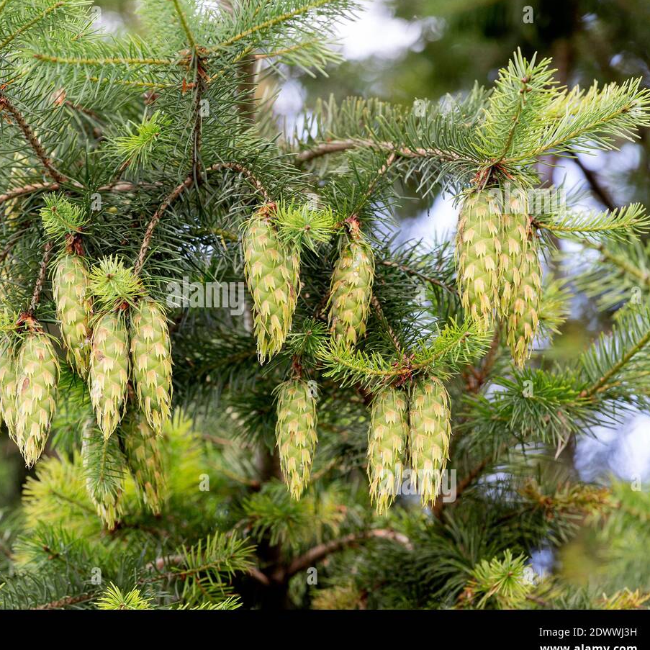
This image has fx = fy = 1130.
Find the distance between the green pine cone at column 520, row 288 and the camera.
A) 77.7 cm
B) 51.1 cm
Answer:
B
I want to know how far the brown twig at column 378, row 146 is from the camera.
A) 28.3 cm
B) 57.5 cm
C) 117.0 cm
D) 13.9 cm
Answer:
B
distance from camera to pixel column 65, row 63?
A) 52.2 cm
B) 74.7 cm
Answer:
A
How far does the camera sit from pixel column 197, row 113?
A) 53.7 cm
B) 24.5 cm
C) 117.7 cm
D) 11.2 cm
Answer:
A
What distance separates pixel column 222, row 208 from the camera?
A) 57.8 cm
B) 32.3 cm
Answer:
A
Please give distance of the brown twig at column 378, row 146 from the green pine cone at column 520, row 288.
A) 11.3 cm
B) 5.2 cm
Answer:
A
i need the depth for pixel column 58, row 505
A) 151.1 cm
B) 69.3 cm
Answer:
B
